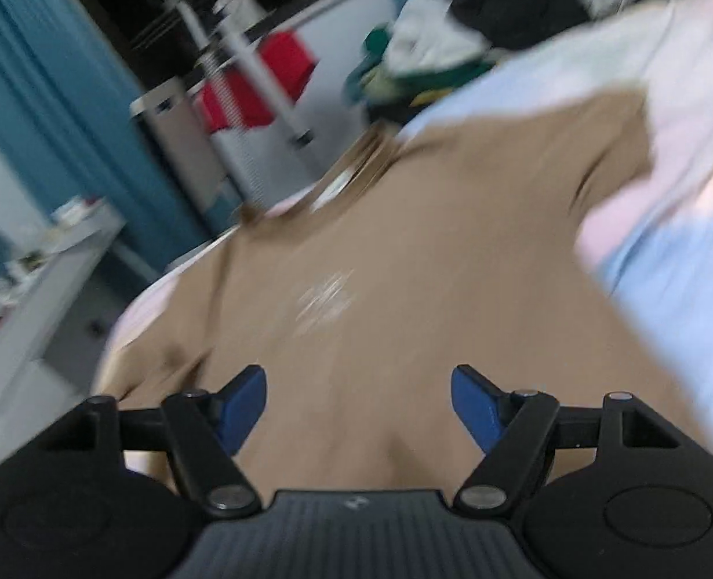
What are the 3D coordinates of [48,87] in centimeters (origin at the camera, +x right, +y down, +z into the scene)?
(-145.2, -92.9, 146.5)

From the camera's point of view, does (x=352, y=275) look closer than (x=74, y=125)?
Yes

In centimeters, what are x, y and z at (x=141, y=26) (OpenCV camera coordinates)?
(-107.4, -129.3, 164.7)

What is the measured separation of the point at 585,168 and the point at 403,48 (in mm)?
1013

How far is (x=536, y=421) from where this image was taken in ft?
0.262

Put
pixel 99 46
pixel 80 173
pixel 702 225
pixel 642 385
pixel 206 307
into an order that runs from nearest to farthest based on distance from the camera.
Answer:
pixel 642 385, pixel 702 225, pixel 206 307, pixel 99 46, pixel 80 173

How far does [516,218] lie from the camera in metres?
0.323

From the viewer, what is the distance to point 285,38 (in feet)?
3.958

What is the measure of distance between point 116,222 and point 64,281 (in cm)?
49.4

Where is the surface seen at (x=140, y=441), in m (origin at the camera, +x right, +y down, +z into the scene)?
(-0.048, 0.034, 0.082)

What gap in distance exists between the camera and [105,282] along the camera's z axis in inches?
81.95

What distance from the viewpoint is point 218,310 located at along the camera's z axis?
0.483 metres

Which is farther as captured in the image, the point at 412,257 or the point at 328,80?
the point at 328,80

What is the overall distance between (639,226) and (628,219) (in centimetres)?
1.8

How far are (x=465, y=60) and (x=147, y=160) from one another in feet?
4.735

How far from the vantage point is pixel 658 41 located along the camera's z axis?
41.0 cm

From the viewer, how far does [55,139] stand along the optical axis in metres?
1.602

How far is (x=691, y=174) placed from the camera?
0.910 feet

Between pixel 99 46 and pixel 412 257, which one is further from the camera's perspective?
pixel 99 46

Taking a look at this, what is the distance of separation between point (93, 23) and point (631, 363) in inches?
88.62

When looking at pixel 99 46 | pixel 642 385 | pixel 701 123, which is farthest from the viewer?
pixel 99 46

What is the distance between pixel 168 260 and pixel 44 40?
1.302 meters

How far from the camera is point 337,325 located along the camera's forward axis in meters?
0.360
